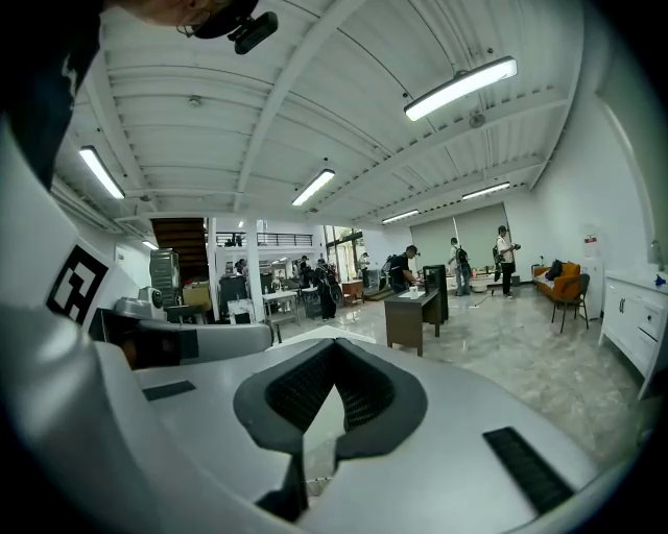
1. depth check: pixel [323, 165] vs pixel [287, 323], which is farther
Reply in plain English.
Pixel [287, 323] is deeper.
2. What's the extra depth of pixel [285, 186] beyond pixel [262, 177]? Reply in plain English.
Looks like 0.40 m.
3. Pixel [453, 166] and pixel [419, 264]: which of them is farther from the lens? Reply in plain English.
Pixel [419, 264], it's more distant.
